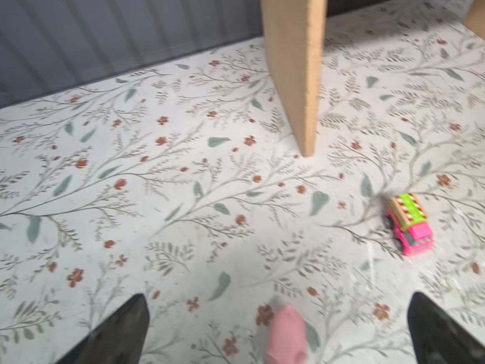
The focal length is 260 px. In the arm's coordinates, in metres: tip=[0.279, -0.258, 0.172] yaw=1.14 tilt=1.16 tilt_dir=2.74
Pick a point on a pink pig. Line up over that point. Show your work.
Pink pig: pixel (287, 343)
Going straight down, the gripper lands at: (288, 351)
Offset right in the image: about -0.001 m
Offset up in the image: about 0.004 m
Image right, in the arm's axes = (cos(yaw), sin(yaw)) = (cos(1.14), sin(1.14)) = (0.418, 0.909)
Image up, in the arm's axes = (-sin(yaw), cos(yaw)) = (-0.909, 0.418)
Move = offset right * image right + offset up * image up = -0.001 * (0.418, 0.909) + 0.004 * (-0.909, 0.418) = (-0.004, 0.001) m
Target = tip + move = (0.279, -0.258) + (-0.004, 0.001) = (0.275, -0.257) m
Length of the move = sqrt((-0.004)^2 + 0.001^2) = 0.004 m
Lined up before the move (within 0.02 m)? 0.004 < 0.02, so yes
